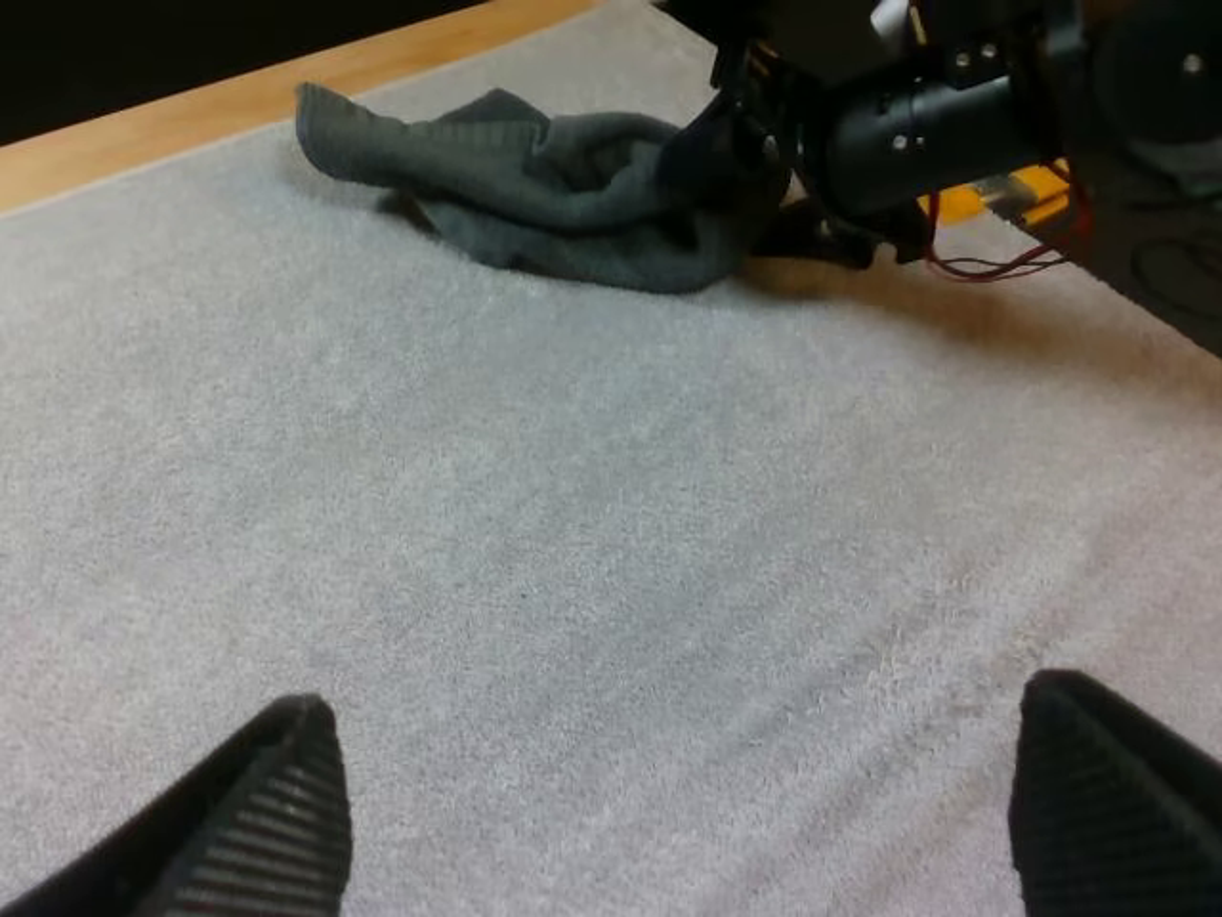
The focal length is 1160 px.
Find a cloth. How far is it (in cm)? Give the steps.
Pixel: (520, 186)
Endpoints: (300, 142), (766, 226)
Size in pixels = √((766 − 300)² + (226 − 142)²) = 474 px
Real size ≈ 24.4 cm
Depth = focal length × real size / size in pixels = 1160 × 24.4 / 474 = 59.7 cm
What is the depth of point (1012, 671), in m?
0.48
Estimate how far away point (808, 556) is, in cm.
50.9
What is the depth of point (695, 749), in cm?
44.2
